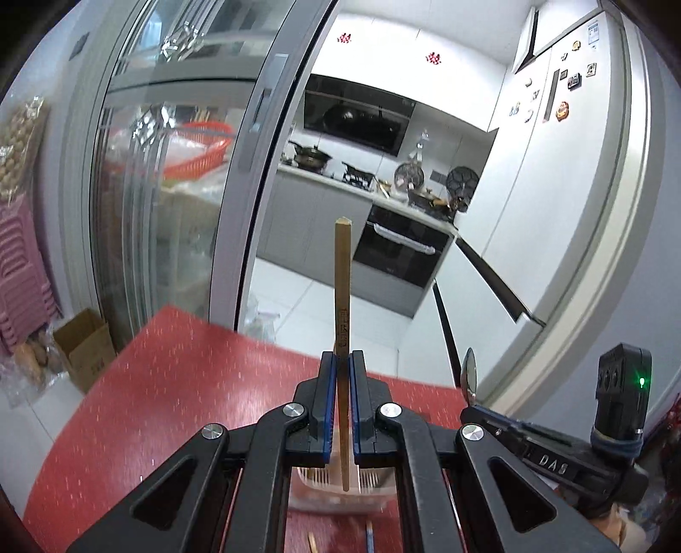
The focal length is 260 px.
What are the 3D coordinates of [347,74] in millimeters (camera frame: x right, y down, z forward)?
(27, -1578, 1432)

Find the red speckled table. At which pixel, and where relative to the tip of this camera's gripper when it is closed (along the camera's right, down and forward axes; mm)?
(170, 383), offset (-295, 122, 227)

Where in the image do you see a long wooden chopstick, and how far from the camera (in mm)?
[341, 297], 101 mm

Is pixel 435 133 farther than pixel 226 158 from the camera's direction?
Yes

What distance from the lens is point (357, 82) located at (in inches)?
57.46

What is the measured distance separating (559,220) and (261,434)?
68.4 centimetres

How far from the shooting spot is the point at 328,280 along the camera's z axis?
2013mm

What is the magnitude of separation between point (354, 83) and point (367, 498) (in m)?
2.168

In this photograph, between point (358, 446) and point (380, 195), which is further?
point (380, 195)

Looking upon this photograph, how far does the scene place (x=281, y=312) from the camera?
5.136ft

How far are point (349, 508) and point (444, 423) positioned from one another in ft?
1.008

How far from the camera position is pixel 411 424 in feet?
0.230

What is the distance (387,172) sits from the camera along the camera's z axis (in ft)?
6.711

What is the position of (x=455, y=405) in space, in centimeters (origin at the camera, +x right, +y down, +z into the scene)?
(26.3, 27.0, 53.7)

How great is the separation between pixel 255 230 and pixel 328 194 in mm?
1396

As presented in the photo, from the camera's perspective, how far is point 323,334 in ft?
5.003

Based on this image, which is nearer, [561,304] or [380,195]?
[561,304]

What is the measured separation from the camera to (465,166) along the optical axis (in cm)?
188.8

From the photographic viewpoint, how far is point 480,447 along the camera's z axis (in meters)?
0.057

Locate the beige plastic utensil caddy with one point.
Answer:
[337,490]
